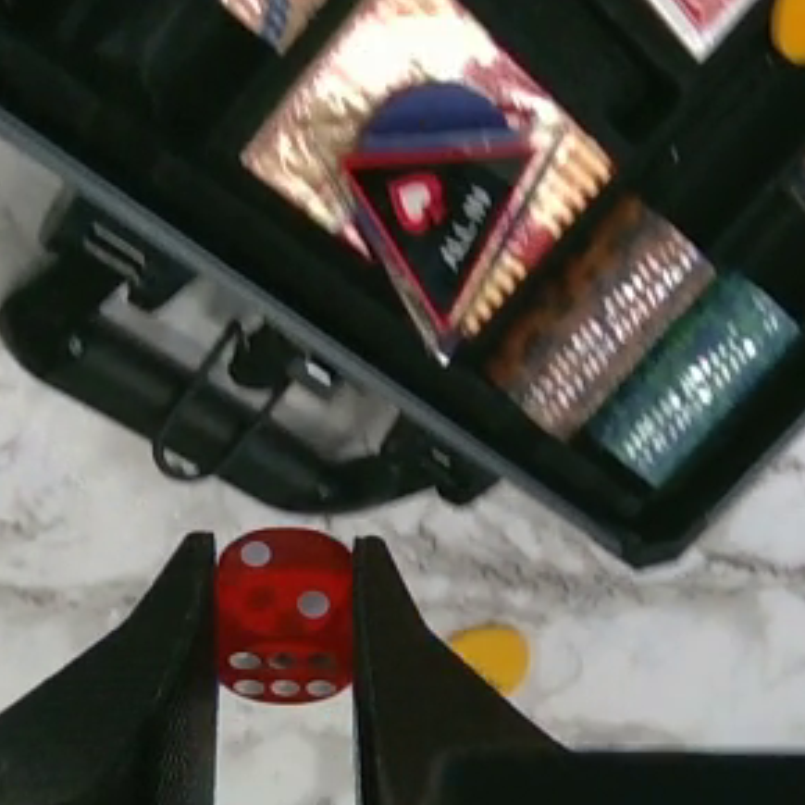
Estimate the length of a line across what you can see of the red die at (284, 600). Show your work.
True size: about 2.2 cm
Opposite edges: (284, 528), (284, 703)
Size in pixels = 703 - 528 = 175 px
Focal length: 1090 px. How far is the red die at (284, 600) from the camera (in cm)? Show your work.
Depth = focal length * true size / size in pixels = 1090 * 2.2 / 175 = 13.7 cm
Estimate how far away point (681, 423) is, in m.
0.35
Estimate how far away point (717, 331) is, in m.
0.34
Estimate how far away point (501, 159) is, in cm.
28.5
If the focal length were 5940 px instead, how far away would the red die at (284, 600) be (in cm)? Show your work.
Depth = focal length * true size / size in pixels = 5940 * 2.2 / 175 = 74.7 cm
